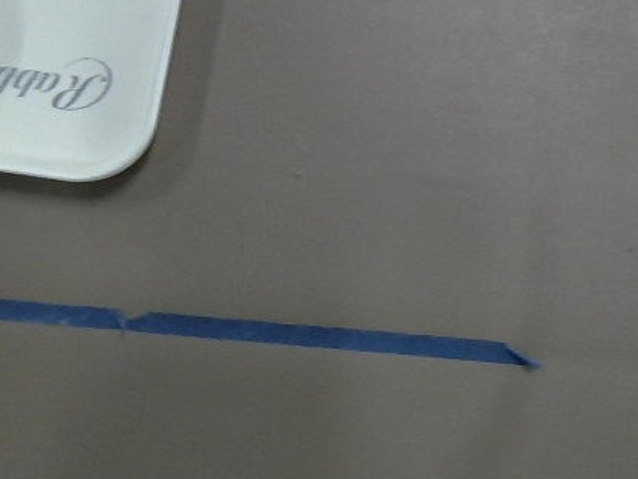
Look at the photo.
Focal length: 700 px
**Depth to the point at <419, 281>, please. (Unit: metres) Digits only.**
0.330

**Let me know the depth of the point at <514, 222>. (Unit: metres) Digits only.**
0.328

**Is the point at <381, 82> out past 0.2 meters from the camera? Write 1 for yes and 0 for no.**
1

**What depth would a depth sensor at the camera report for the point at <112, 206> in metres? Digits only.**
0.346

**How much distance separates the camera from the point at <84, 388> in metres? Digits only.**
0.338

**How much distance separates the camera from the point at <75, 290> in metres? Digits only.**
0.343

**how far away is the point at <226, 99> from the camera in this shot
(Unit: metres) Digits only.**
0.346

